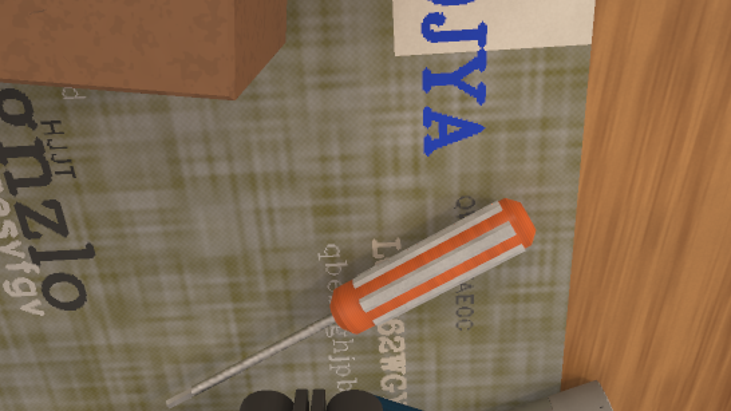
The z-distance from the camera to the point at <583, 202> is 16.5 cm.
From where the picture was taken, the point at <138, 256> is about 17.1 cm away.
Taking depth into account, the screwdriver seen at <407, 279> and the point at <289, 276> are 3.8 cm apart.
The z-distance from the camera to the point at <620, 7> is 14.4 cm.
The screwdriver seen at <407, 279> has a depth from the camera of 15.7 cm.
Out of the point at <273, 352> and the point at <434, 3>, closest to the camera is the point at <434, 3>.
The distance of the point at <44, 351> from the point at <583, 202> is about 17.0 cm.
The distance between the lens and the point at <44, 351> is 18.5 cm.
